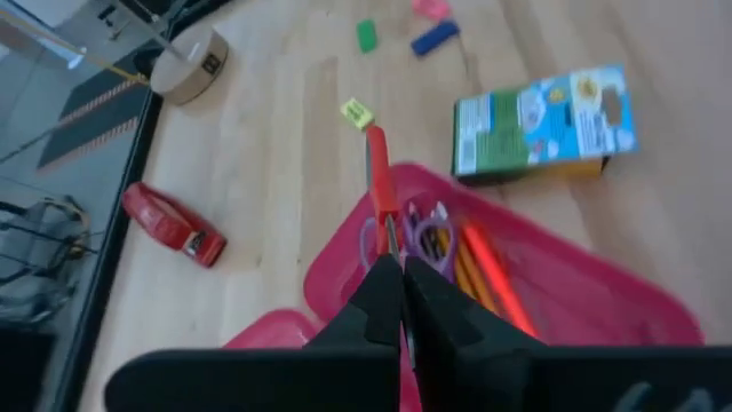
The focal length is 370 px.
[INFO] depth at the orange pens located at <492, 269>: 25 centimetres
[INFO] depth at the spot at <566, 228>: 25 centimetres
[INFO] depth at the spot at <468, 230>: 27 centimetres
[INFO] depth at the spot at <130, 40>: 342 centimetres
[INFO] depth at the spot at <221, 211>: 44 centimetres
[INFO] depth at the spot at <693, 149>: 24 centimetres
